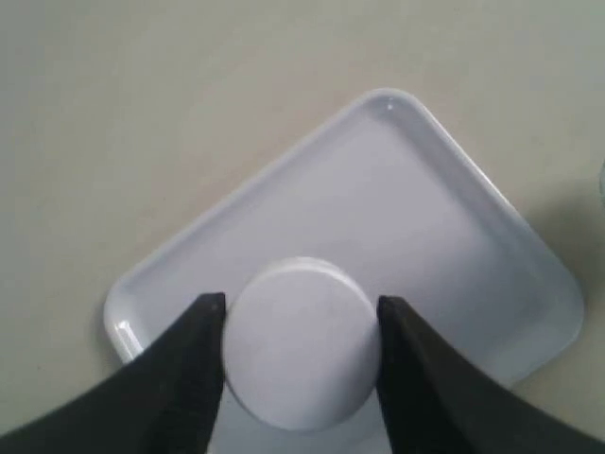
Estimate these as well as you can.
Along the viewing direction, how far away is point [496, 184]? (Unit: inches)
roughly 11.7 inches
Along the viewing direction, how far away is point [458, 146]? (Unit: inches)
roughly 11.7 inches
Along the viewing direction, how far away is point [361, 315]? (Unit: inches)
roughly 4.0 inches
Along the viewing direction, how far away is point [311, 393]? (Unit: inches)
roughly 3.5 inches
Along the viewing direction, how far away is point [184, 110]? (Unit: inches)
roughly 13.8 inches
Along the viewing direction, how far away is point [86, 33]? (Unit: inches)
roughly 14.9 inches
